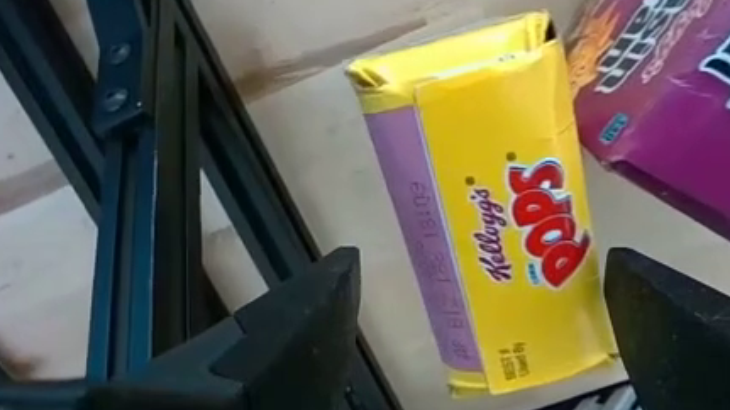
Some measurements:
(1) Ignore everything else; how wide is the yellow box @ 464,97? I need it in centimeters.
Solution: 3.7 centimeters
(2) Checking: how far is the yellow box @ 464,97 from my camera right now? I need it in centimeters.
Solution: 10.0 centimeters
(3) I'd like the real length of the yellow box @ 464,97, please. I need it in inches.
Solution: 2.9 inches
